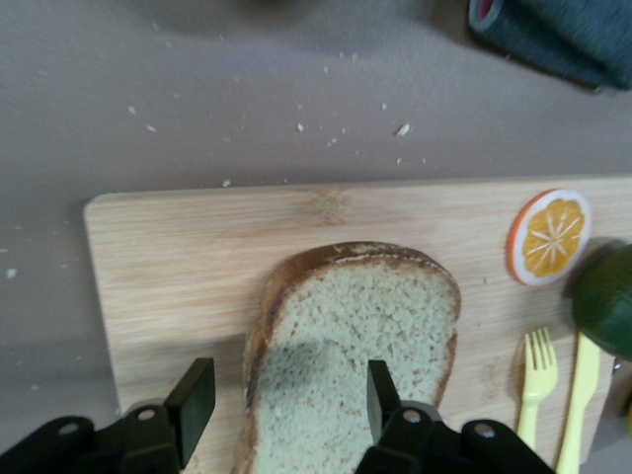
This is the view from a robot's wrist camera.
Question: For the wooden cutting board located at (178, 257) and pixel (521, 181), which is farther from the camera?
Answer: pixel (521, 181)

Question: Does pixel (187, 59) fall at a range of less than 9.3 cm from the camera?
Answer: no

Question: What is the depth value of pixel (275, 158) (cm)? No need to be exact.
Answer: 17 cm

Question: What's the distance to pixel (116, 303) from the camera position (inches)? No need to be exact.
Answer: 6 in

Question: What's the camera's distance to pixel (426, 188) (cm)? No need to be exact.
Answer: 19 cm

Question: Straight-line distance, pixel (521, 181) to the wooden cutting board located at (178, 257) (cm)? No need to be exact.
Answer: 18 cm

